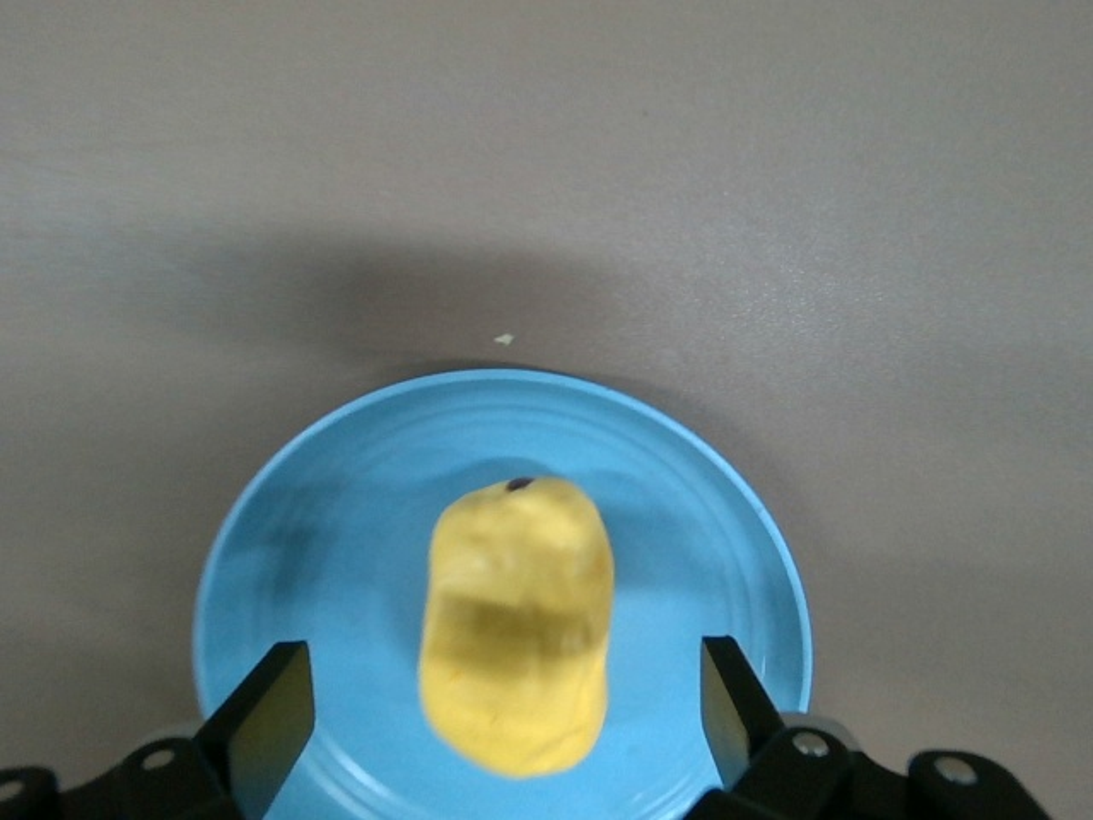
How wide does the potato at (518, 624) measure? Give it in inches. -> 2.2 in.
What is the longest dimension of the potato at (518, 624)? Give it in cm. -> 8.9 cm.
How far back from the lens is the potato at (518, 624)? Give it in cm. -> 19.0 cm.
